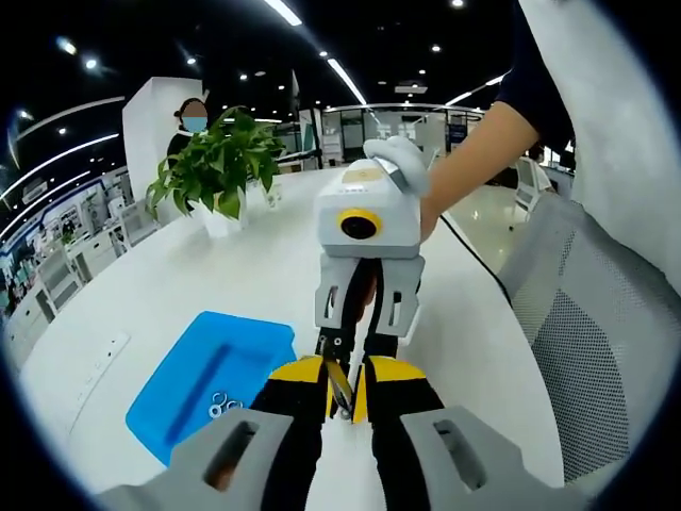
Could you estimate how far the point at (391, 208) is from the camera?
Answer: 13.1 cm
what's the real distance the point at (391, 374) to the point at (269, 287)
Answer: 28.8 cm
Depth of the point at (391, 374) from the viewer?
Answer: 8.8 cm
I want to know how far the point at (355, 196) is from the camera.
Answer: 13.0 cm
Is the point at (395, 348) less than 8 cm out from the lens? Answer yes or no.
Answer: no
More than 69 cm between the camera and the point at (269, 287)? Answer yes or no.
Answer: no
